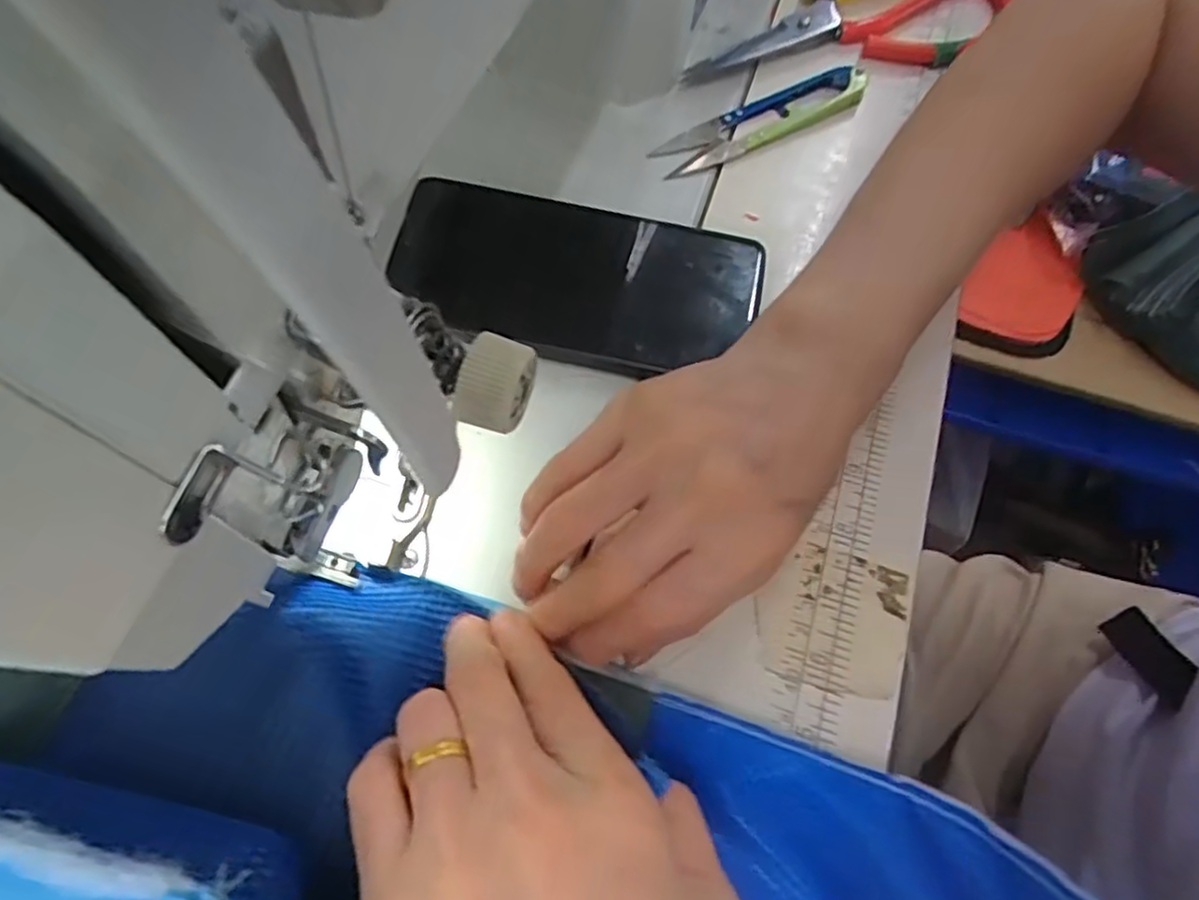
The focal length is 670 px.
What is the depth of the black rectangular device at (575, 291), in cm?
29.5
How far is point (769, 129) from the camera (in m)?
0.339
